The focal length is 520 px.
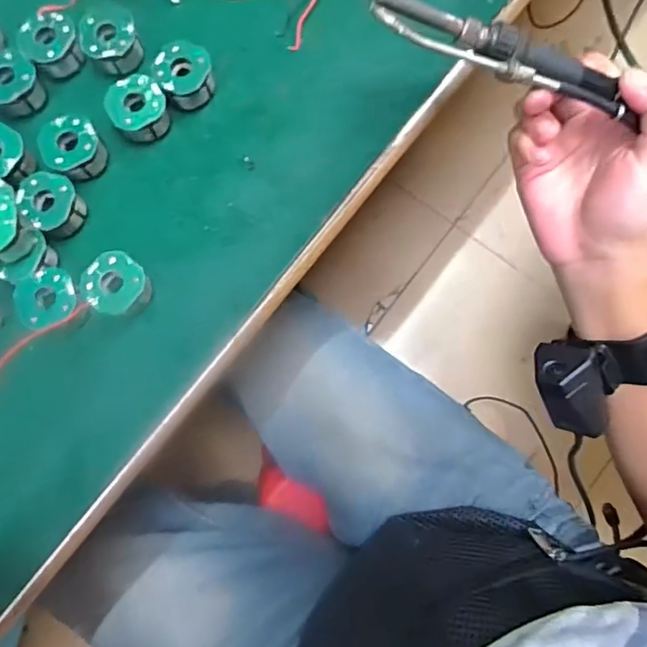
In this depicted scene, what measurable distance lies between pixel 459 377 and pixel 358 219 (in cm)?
48.0

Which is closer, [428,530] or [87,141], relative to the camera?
[87,141]

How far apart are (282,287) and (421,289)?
2.479 ft

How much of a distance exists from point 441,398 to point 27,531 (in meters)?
0.342

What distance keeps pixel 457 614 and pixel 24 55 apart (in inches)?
19.17

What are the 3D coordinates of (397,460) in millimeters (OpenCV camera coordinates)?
(65, 122, 462)

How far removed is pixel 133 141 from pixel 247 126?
6.7 centimetres

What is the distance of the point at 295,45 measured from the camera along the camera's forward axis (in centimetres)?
30.9

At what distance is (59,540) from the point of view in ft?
0.872

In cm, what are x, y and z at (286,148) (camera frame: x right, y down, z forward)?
(-2.1, -10.1, 29.9)

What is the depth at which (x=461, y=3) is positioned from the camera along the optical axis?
1.013 feet

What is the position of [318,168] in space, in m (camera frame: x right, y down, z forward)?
(-0.003, -0.088, 0.294)

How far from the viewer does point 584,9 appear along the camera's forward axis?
1.072m

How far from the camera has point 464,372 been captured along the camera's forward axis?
2.972ft

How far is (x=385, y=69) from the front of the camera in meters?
0.299

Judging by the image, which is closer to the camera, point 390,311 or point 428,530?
point 428,530

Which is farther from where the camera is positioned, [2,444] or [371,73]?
[371,73]

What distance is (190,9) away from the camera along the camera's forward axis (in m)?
0.316

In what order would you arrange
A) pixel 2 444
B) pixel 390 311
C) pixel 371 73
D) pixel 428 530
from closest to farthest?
pixel 2 444, pixel 371 73, pixel 428 530, pixel 390 311

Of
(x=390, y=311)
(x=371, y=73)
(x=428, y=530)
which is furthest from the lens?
(x=390, y=311)

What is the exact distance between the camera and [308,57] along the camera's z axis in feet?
1.009

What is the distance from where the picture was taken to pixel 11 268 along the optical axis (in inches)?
10.54

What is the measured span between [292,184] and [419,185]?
85.7 centimetres
